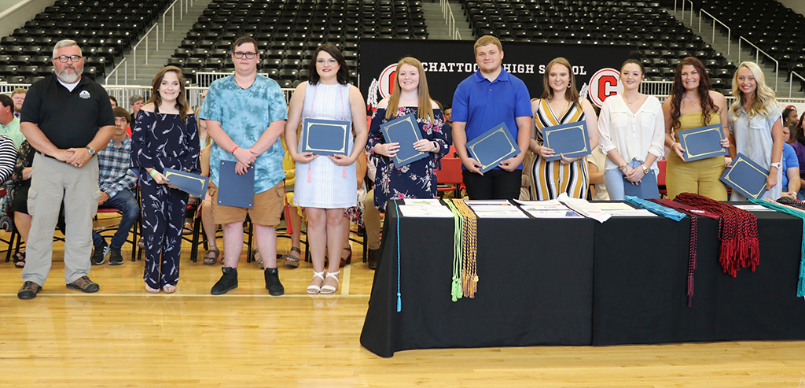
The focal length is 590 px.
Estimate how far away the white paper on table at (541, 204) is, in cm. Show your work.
Edge pixels: (514, 200), (568, 208)
Real span: about 26.4 cm
Span in pixels = sqrt((568 - 514)^2 + (208 - 200)^2) = 55 px
Distance = focal length * real span / span in pixels = 590 * 26.4 / 55 = 283.2 cm
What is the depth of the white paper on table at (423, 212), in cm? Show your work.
Edge pixels: (400, 211), (451, 211)
Real span: about 22.8 cm
Span in pixels = 451 - 400 = 51 px
Distance = focal length * real span / span in pixels = 590 * 22.8 / 51 = 263.8 cm
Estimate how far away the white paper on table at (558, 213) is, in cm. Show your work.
Edge pixels: (528, 213), (578, 213)
Real span: about 22.4 cm
Span in pixels = 578 - 528 = 50 px
Distance = focal length * real span / span in pixels = 590 * 22.4 / 50 = 264.3 cm
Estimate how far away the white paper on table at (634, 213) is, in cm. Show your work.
Edge pixels: (603, 211), (657, 216)
Real span: about 24.3 cm
Span in pixels = sqrt((657 - 603)^2 + (216 - 211)^2) = 54 px
Distance = focal length * real span / span in pixels = 590 * 24.3 / 54 = 265.5 cm
